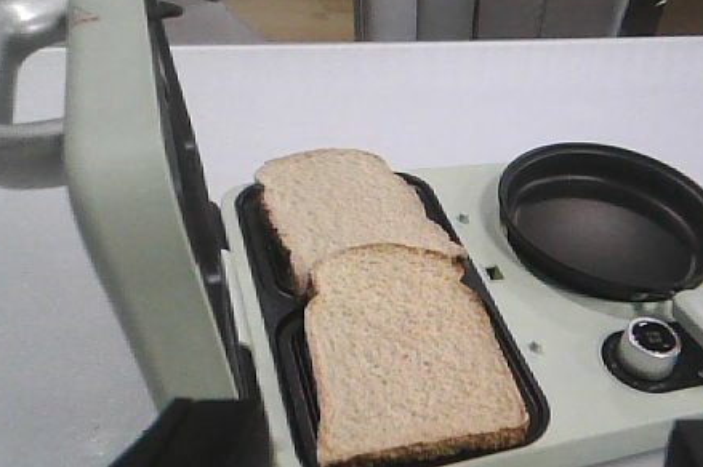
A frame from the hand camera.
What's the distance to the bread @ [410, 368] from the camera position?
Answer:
41.5 cm.
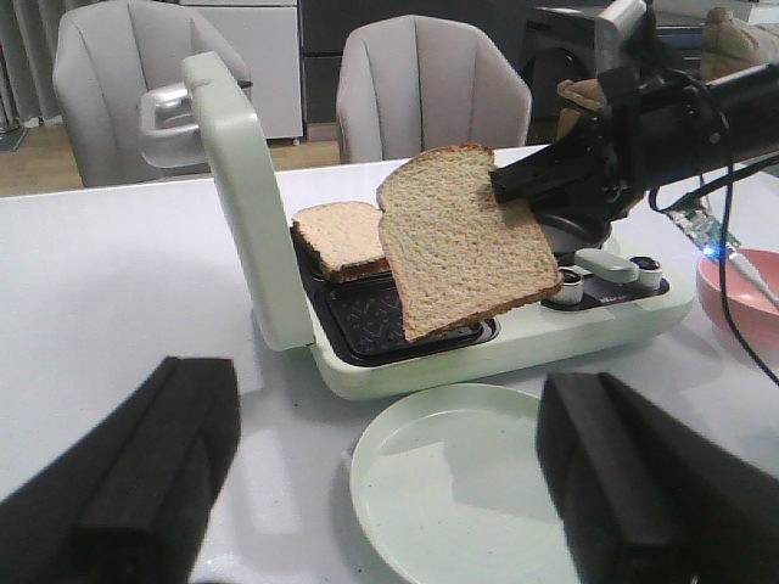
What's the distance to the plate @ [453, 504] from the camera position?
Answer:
39.3 cm.
